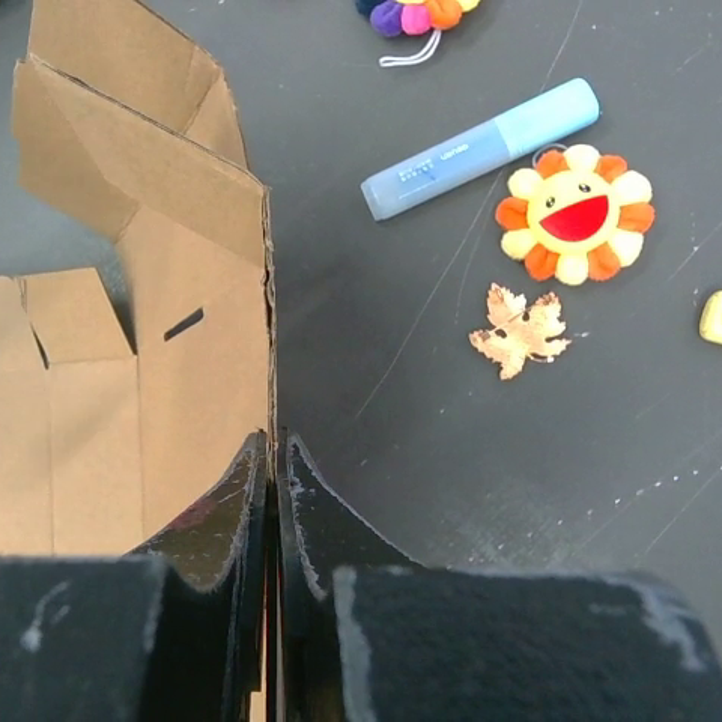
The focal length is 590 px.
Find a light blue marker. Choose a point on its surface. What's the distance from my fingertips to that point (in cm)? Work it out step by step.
Where the fingertips would meet: pixel (275, 446), depth ~ 14.9 cm
Light blue marker: pixel (566, 109), depth ~ 28.1 cm
Ahead = object depth - fingertip depth = 28.1 - 14.9 = 13.2 cm
Right of the fingertips ~ 13.7 cm
Down from the fingertips ~ -14.4 cm
Straight-line distance = sqrt(ahead**2 + right**2 + down**2) = sqrt(13.2**2 + 13.7**2 + (-14.4)**2) = 23.9 cm
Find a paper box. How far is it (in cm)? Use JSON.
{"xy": [14, 432], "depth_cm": 34.5}
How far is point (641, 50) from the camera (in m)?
0.29
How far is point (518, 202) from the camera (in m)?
0.29
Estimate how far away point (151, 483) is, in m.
0.32
